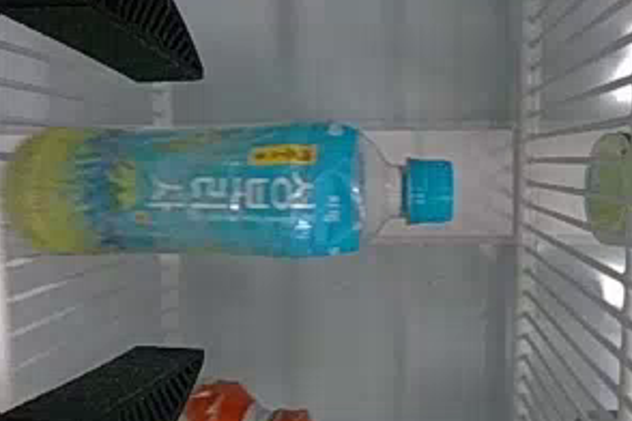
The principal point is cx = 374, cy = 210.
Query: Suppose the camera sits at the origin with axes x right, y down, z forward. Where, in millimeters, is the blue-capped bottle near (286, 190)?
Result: [-37, -9, 198]
